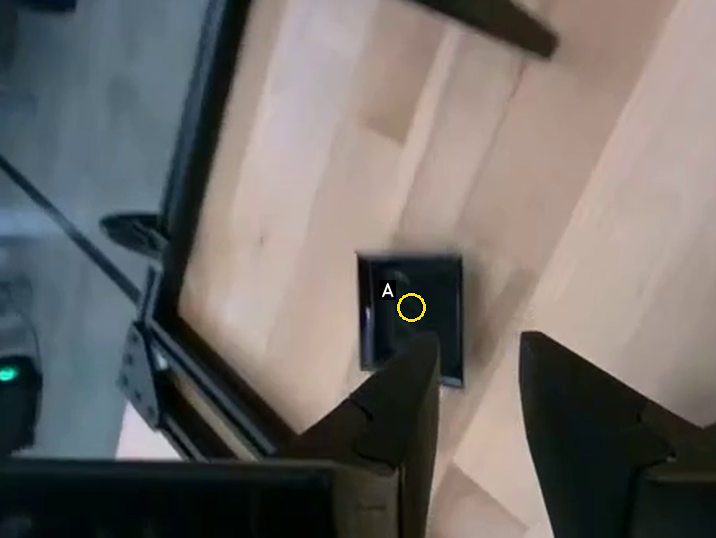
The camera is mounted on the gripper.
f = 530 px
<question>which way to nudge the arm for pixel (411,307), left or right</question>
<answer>left</answer>
